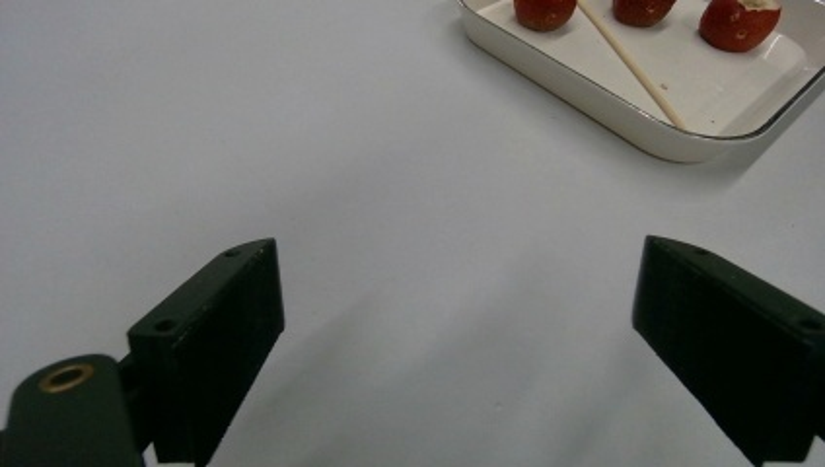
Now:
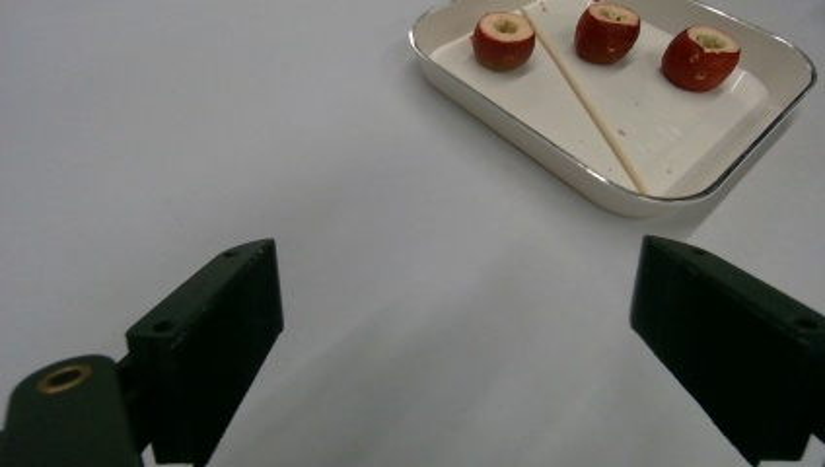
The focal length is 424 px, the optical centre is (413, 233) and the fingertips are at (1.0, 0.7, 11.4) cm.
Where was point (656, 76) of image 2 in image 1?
[694, 38]
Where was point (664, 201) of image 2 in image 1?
[717, 140]
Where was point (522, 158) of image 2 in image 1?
[568, 108]
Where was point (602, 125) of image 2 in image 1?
[644, 80]
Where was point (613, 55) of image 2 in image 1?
[653, 16]
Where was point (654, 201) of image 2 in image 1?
[708, 139]
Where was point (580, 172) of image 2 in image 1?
[632, 115]
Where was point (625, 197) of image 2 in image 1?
[678, 137]
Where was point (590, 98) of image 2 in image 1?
[630, 56]
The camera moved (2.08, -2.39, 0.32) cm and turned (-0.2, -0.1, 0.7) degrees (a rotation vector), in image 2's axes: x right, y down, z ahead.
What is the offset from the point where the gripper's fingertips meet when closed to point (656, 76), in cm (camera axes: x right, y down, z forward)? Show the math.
Same point in image 1: (694, 38)
Lens distortion: small
With the camera's turn undone = (694, 38) rotated by (0.2, 0.1, -0.7) degrees = (693, 33)
Disparity in y = 33 - 76 = -43 px
Pixels from centre = 33 - 233 = -200 px
Depth = (focal length * move down - pixels from centre * move ahead) / disparity = (424 * (-2.39) - (-200) * 0.32) / (-43) = (-1013.36 - (-64)) / (-43) = -949.36 / (-43) = 22.1 cm
Right of the camera ~ 12.9 cm
Down from the camera ~ -8.2 cm
From the fingertips = (right, down, depth) - fingertips = (12.9, -8.2, 22.1) - (1.0, 0.7, 11.4) = (11.9, -8.9, 10.7) cm
Between the fingers? no
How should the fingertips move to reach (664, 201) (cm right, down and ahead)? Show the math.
Same point in image 1: (717, 140)
Lens distortion: small
With the camera's turn undone = (717, 140) rotated by (0.2, 0.1, -0.7) degrees = (717, 135)
Disparity in y = 135 - 201 = -66 px
Pixels from centre = 135 - 233 = -98 px
Depth = (focal length * move down - pixels from centre * move ahead) / disparity = (424 * (-2.39) - (-98) * 0.32) / (-66) = (-1013.36 - (-31.36)) / (-66) = -982 / (-66) = 14.9 cm
Right of the camera = (x - centre x) * depth / focal length = (664 - 413) * 14.9 / 424 = 8.8 cm
Down from the camera = (y - centre y) * depth / focal length = (201 - 233) * 14.9 / 424 = -1.1 cm
From the fingertips = (right, down, depth) - fingertips = (8.8, -1.1, 14.9) - (1.0, 0.7, 11.4) = (7.8, -1.8, 3.5) cm
Between the fingers? no
